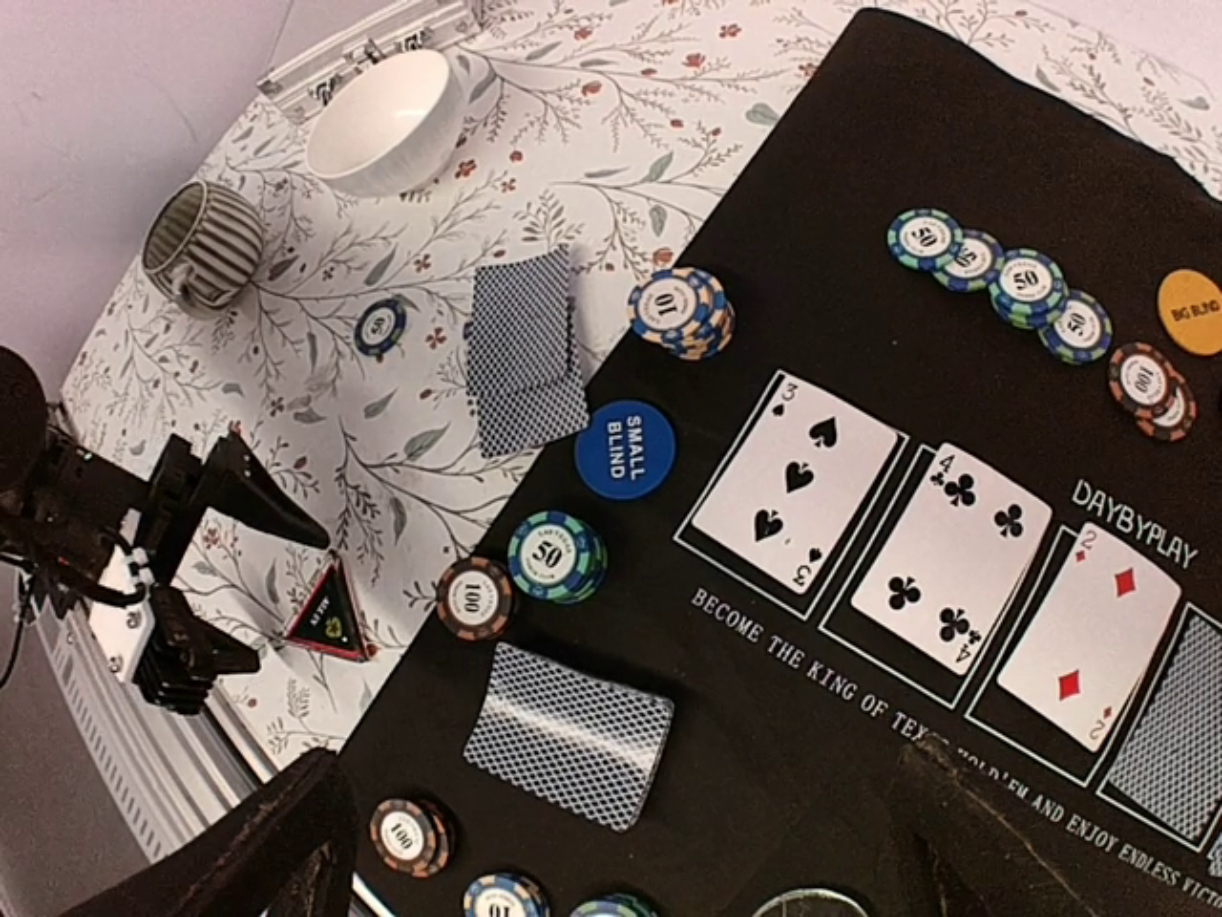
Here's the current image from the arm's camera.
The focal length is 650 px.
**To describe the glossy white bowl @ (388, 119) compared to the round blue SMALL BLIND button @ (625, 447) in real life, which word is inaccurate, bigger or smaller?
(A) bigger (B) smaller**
B

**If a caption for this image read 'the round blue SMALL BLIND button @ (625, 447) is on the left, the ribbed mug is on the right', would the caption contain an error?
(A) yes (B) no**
A

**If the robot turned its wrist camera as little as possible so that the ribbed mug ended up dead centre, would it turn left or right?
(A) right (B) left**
B

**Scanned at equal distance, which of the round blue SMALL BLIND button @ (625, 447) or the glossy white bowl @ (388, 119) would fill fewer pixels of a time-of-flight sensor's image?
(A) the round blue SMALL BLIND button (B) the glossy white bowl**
A

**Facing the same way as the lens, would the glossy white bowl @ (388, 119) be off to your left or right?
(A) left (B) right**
A

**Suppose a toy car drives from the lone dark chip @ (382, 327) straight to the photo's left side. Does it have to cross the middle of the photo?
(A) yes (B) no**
B

